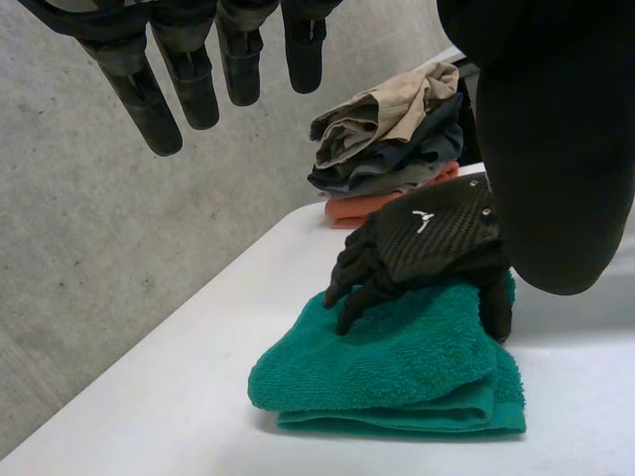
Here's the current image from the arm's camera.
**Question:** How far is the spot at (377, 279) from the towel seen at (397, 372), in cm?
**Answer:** Roughly 6.9 centimeters in a straight line.

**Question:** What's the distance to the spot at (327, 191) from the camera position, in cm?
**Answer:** It's about 69.9 centimeters away.

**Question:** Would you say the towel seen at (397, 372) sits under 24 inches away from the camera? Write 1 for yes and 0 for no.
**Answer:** 1

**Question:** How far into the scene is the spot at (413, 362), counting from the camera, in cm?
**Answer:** 26.7 centimeters from the camera.

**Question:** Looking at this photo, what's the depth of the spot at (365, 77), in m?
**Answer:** Maybe 1.431 meters.

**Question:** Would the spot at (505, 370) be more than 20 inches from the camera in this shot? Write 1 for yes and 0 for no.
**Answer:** 0

